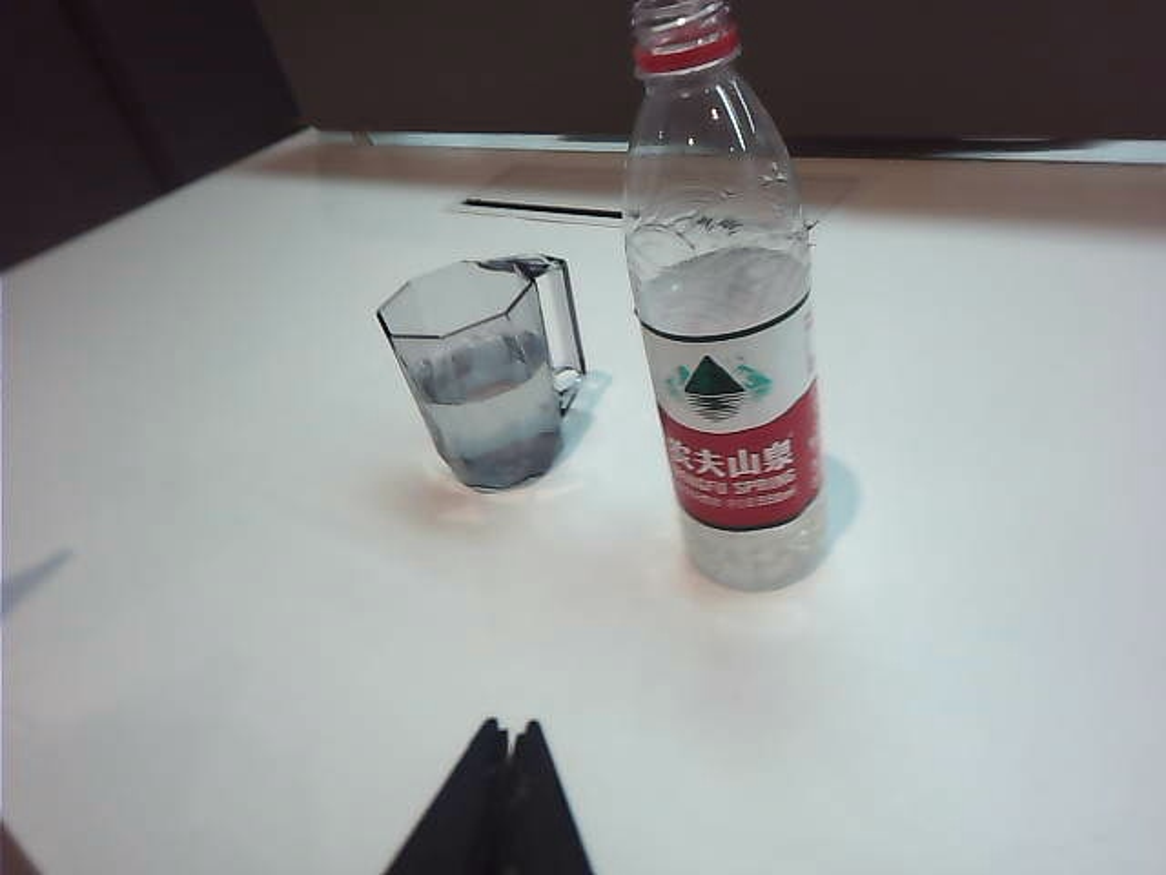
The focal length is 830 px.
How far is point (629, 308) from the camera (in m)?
0.578
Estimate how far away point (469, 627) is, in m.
0.372
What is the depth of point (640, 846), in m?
0.277
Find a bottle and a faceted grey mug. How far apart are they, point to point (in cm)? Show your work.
Bottle: pixel (715, 226), depth: about 26.2 cm
Faceted grey mug: pixel (483, 332), depth: about 38.3 cm
Offset across the image: about 9.1 cm
Depth offset = 38.3 - 26.2 = 12.1 cm
Straight-line distance = sqrt(offset across the image^2 + depth offset^2) = sqrt(9.1^2 + 12.1^2) = 15.1 cm
